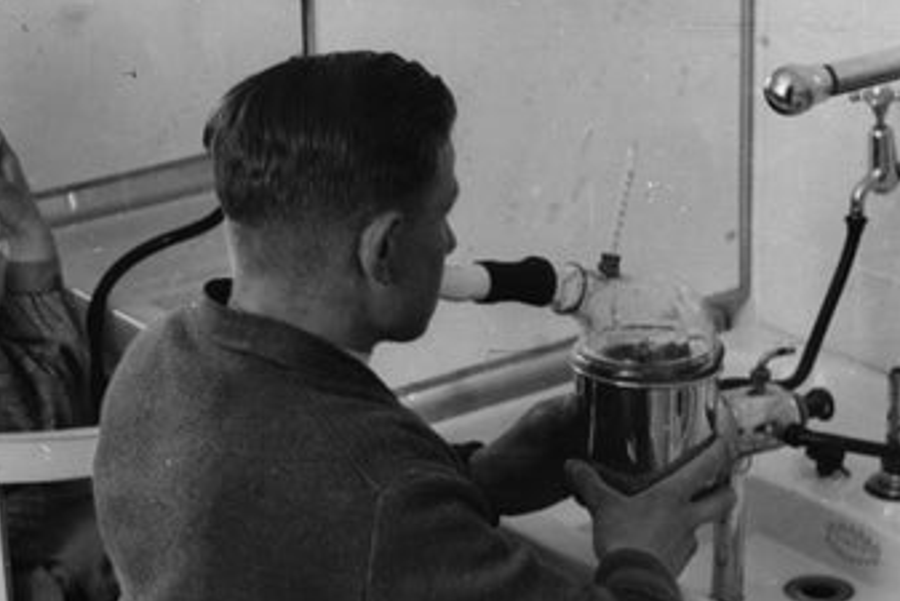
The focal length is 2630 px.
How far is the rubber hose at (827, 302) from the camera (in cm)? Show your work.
Edge pixels: (860, 213), (795, 389)
Real size: about 16.8 cm
Apparent size = sqrt((860 - 795)^2 + (389 - 213)^2) = 188 px
Depth = focal length * real size / apparent size = 2630 * 16.8 / 188 = 235.0 cm
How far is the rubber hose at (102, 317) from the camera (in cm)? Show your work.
Edge pixels: (220, 208), (93, 400)
Real size: about 23.9 cm
Apparent size = sqrt((220 - 93)^2 + (400 - 208)^2) = 230 px
Depth = focal length * real size / apparent size = 2630 * 23.9 / 230 = 273.3 cm
